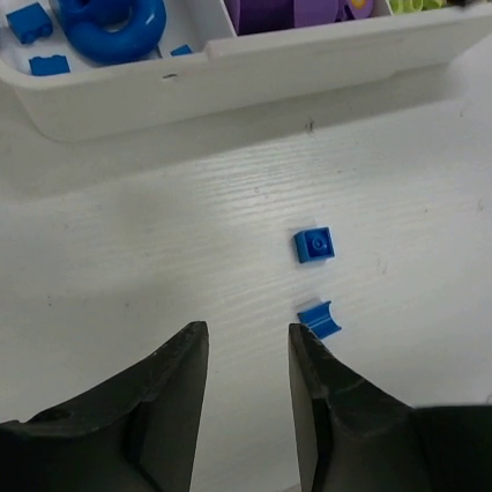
Prompt: Can the hand, opened 8.8 mm, get around the blue brick at (313, 243)? (yes/no)
Response: no

Prompt: I want to know how far the blue brick at (313, 243) is from the camera.
Response: 226 mm

